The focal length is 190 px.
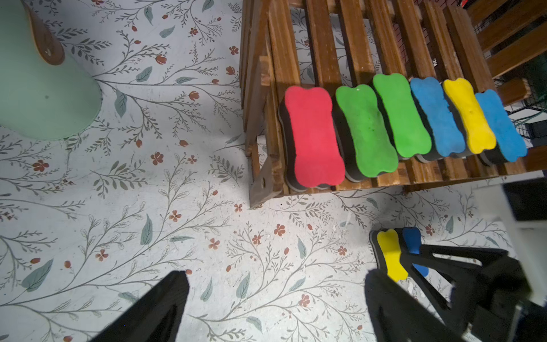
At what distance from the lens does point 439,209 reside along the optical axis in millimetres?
355

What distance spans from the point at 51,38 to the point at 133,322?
0.910ft

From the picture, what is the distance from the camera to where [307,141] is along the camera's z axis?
12.9 cm

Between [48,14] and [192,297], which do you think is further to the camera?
[48,14]

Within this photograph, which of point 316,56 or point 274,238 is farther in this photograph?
point 274,238

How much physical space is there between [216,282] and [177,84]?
27.5 centimetres

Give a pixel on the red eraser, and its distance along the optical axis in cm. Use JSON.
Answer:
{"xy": [314, 136], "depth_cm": 13.1}

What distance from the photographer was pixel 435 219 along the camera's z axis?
1.140ft

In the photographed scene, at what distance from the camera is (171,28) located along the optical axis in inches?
12.38

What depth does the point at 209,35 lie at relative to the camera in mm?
327

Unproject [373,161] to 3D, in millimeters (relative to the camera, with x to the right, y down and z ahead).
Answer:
(73, -6, 139)

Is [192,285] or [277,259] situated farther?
[277,259]

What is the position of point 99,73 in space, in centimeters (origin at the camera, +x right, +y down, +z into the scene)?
(-24.8, -13.0, 27.3)

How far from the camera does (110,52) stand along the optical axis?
0.931ft

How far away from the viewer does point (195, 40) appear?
0.319 meters

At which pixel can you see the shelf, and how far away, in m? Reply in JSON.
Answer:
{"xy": [325, 44], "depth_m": 0.182}

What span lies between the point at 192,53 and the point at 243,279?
0.334 meters

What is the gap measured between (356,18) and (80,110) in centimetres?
33.5

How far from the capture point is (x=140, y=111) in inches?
10.82
